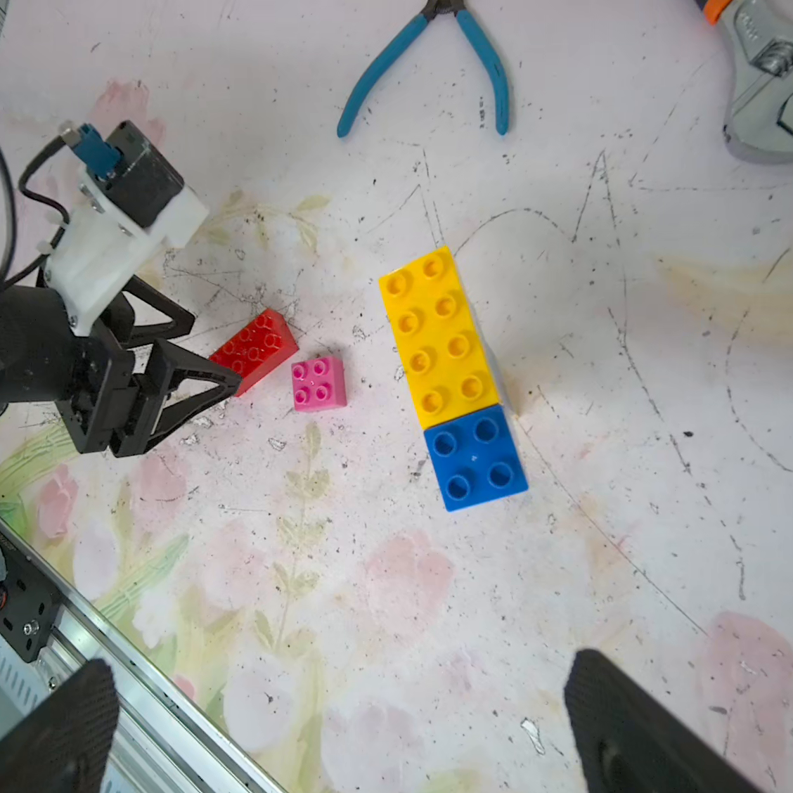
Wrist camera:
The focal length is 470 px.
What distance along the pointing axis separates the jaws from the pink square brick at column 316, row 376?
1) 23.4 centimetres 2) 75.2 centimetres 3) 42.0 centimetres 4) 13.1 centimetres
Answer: 1
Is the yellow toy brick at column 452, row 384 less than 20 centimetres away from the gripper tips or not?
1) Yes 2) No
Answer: 1
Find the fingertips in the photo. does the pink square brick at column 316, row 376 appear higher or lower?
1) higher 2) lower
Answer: 1
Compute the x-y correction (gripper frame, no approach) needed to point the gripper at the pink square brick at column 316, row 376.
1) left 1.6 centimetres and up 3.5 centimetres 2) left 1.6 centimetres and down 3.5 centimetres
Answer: 2
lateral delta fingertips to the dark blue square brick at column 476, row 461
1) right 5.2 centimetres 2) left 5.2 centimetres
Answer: 1
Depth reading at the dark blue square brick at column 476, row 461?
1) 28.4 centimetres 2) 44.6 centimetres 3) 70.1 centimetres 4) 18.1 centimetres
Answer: 4
